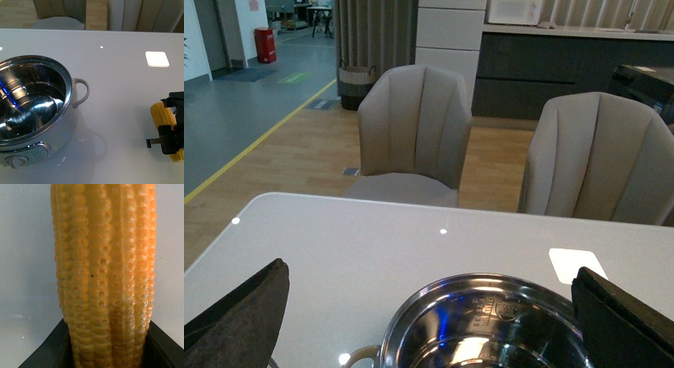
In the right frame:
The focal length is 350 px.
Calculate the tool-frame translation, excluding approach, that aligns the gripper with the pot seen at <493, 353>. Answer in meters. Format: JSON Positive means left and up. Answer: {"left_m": -0.104, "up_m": -0.287}
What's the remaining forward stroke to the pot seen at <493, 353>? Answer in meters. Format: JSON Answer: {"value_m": 0.183}
